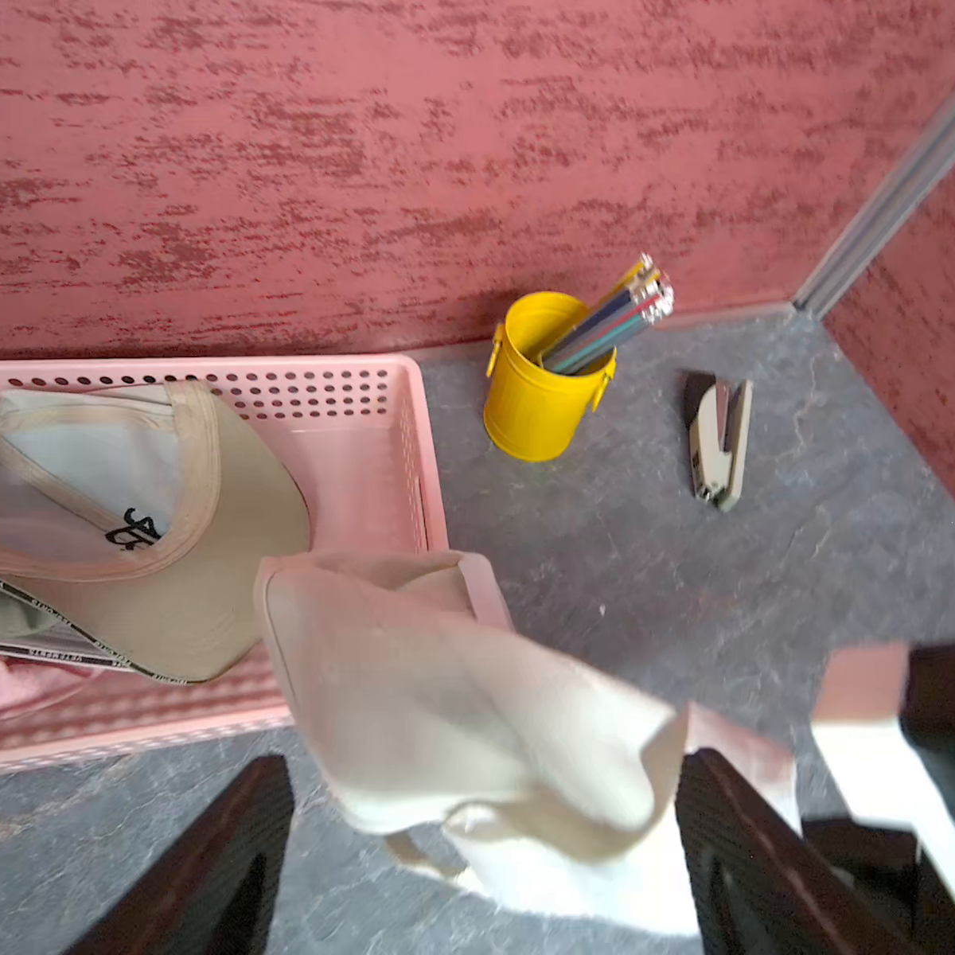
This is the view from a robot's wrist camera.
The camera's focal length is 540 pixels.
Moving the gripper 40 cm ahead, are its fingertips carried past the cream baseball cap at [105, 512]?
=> yes
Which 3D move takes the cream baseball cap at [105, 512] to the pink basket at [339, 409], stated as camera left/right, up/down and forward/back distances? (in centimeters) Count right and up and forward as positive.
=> (14.8, 8.0, 8.6)
